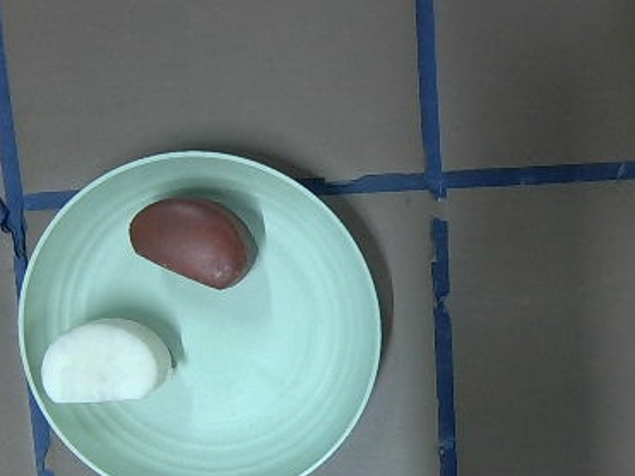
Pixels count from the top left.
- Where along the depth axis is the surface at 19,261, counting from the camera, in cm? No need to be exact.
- 48 centimetres
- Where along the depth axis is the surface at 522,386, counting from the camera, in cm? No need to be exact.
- 46 centimetres
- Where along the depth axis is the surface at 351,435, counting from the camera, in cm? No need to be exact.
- 47 centimetres
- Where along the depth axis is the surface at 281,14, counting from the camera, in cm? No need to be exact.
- 46 centimetres
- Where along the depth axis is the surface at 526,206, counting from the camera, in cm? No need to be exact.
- 45 centimetres
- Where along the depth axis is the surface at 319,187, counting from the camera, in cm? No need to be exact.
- 46 centimetres
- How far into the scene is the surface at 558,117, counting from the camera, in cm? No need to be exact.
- 44 centimetres
